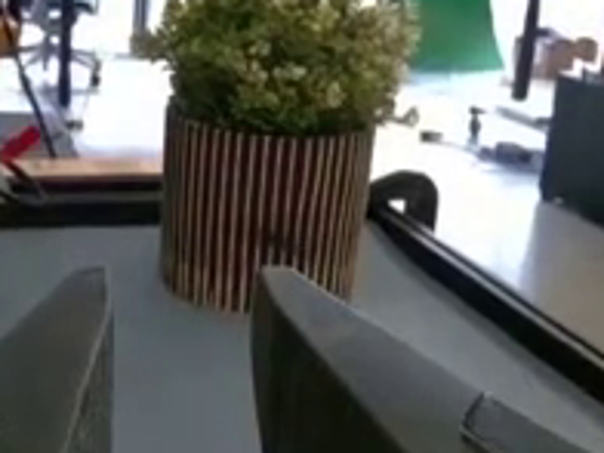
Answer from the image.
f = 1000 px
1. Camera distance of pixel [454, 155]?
about 416.9 cm
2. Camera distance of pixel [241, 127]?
about 55.8 cm
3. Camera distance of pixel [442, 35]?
about 401.8 cm
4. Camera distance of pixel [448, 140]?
about 422.2 cm
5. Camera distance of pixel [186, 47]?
about 56.2 cm
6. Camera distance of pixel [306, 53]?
about 54.3 cm
